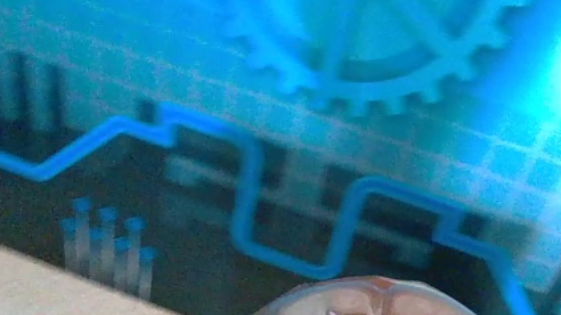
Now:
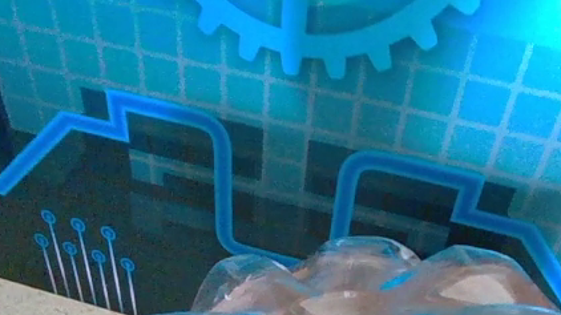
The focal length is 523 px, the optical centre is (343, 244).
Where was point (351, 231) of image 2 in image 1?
[352, 244]
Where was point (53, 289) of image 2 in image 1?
[73, 268]
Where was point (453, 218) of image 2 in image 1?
[436, 238]
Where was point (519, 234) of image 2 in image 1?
[486, 256]
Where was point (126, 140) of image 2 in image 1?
[170, 146]
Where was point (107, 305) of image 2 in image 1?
[122, 287]
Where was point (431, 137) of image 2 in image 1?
[425, 171]
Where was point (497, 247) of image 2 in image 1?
[468, 265]
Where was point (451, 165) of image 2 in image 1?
[438, 195]
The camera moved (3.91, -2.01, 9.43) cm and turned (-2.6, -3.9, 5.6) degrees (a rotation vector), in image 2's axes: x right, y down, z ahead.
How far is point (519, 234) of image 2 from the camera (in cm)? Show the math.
In image 1: (486, 256)
Lens distortion: small
Without the rotation = (486, 256) rotated by (2.6, 3.9, -5.6) degrees = (524, 216)
Shift in y = 216 - 234 = -18 px
Pixels from centre = 216 - 244 = -28 px
Depth = (focal length * move down - pixels from centre * move ahead) / shift = (523 * (-2.01) - (-28) * 9.43) / (-18) = (-1051.23 - (-264.04)) / (-18) = -787.19 / (-18) = 43.7 cm
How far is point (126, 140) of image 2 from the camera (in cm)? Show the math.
In image 1: (170, 146)
Lens distortion: small
Without the rotation = (170, 146) rotated by (2.6, 3.9, -5.6) degrees = (198, 139)
Shift in x = 198 - 126 = 72 px
Pixels from centre = 198 - 343 = -145 px
Depth = (focal length * move right - pixels from centre * move ahead) / shift = (523 * 3.91 - (-145) * 9.43) / 72 = (2044.93 - (-1367.35)) / 72 = 3412.28 / 72 = 47.4 cm
